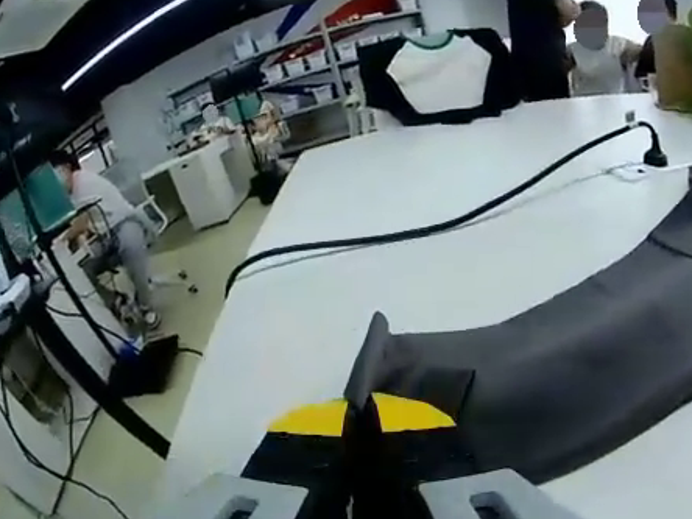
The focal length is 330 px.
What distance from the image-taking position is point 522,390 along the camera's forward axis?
0.417 feet

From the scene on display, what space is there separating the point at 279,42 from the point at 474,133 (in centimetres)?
477.8

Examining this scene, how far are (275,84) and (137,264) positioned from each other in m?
3.753

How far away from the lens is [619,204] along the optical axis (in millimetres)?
227

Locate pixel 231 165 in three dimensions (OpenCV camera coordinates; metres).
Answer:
(-1.235, -0.988, 3.261)

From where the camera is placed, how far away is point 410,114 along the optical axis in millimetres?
791

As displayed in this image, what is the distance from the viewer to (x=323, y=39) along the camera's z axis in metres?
3.946

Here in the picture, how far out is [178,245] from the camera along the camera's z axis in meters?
2.929

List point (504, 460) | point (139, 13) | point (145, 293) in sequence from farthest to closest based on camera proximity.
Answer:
point (139, 13)
point (145, 293)
point (504, 460)

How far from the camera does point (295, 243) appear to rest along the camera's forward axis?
345mm

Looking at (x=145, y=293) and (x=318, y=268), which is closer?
(x=318, y=268)

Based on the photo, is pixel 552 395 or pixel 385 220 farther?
pixel 385 220

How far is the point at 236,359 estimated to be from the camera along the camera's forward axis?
21.3 centimetres

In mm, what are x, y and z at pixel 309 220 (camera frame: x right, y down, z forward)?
(-44, -47, 392)

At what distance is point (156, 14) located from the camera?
95.51 inches

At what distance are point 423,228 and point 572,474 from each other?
23.1cm

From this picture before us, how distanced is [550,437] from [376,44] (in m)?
0.989

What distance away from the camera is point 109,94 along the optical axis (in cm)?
421.5

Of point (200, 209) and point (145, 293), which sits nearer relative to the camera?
point (145, 293)

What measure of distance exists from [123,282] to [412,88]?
204.6 centimetres

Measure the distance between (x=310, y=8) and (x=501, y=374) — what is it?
211.69 inches

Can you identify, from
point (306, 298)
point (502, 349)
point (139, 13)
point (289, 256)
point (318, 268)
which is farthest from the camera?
point (139, 13)

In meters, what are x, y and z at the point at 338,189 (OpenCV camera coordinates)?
(-0.011, -0.101, 0.465)
